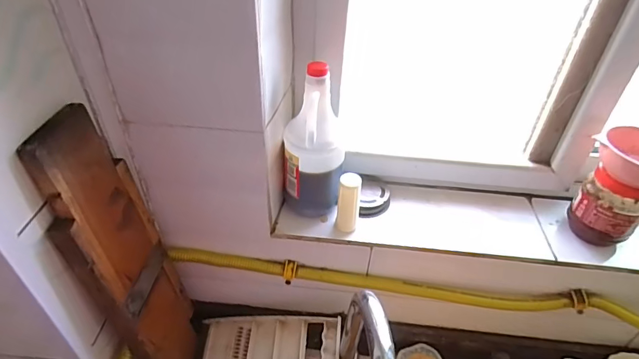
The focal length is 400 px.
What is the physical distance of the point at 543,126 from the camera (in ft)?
1.957

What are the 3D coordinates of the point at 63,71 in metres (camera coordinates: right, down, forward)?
(-0.253, -0.107, 0.399)

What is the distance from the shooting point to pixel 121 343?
53.3 cm

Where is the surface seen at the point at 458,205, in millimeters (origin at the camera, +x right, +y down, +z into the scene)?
(224, 41, 650)

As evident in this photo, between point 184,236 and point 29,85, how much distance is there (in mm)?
311

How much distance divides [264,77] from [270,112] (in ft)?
0.182

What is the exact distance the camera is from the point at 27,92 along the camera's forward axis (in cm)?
35.9

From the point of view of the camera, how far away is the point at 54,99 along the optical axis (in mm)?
391

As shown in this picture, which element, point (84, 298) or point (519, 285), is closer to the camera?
point (84, 298)

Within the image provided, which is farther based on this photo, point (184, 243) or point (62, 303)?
point (184, 243)

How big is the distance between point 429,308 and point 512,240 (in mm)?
194

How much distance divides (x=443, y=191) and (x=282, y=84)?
32.5cm

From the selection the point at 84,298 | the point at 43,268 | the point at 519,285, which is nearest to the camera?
the point at 43,268

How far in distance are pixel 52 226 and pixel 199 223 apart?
238mm

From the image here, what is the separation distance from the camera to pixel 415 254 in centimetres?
69.1

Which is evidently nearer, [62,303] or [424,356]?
[62,303]

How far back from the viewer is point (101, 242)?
43.9 centimetres

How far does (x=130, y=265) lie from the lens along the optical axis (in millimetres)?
489

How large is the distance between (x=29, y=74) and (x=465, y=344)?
713 millimetres

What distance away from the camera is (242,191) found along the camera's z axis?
0.646 meters

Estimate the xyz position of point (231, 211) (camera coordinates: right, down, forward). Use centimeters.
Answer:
(-14.1, 5.2, 64.7)

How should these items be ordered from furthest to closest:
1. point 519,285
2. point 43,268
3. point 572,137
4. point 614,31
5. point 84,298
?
point 519,285
point 572,137
point 614,31
point 84,298
point 43,268

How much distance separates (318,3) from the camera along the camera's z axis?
494 millimetres
